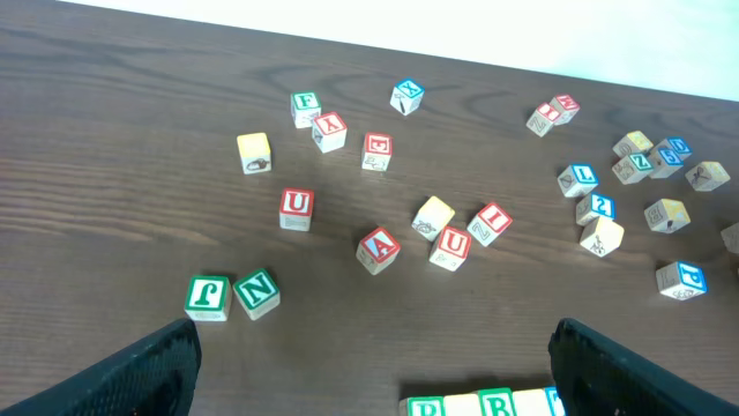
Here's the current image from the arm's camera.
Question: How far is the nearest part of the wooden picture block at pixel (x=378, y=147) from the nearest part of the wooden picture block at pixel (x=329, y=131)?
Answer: 2.2 cm

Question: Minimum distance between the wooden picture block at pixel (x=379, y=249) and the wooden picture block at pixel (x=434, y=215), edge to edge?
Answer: 4.3 cm

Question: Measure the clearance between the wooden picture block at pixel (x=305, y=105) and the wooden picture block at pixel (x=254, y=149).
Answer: 5.4 cm

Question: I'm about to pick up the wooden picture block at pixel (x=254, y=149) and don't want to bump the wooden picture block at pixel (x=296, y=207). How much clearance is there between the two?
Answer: 4.6 cm

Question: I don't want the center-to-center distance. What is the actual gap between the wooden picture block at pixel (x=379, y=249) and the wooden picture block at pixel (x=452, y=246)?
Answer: 3.7 cm

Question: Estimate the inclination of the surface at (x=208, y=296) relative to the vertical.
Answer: 89°

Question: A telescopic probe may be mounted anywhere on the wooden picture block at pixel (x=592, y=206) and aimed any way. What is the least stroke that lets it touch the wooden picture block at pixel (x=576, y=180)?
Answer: 1.4 cm

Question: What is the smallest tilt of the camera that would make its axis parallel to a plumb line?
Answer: 33°

